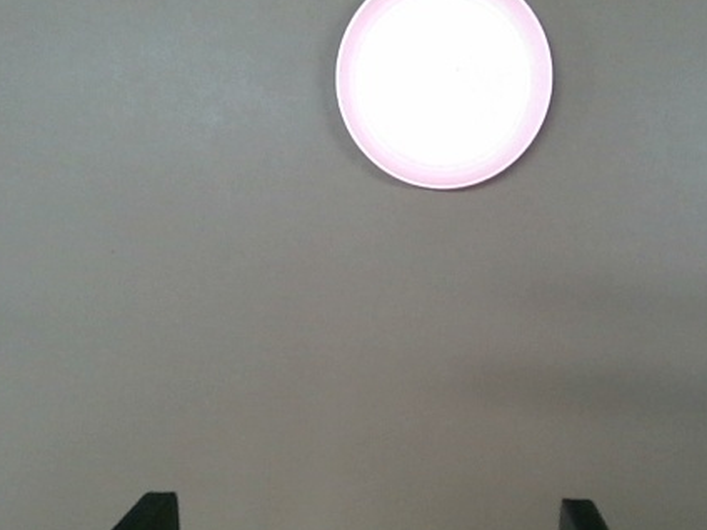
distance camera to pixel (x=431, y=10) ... 23.6 inches
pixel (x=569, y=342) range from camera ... 25.0 inches
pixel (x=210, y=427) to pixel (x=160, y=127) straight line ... 12.1 inches
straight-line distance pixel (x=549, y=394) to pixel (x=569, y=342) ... 2.3 inches
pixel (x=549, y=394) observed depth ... 25.3 inches
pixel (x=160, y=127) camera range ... 25.6 inches
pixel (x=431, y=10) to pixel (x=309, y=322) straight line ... 12.6 inches
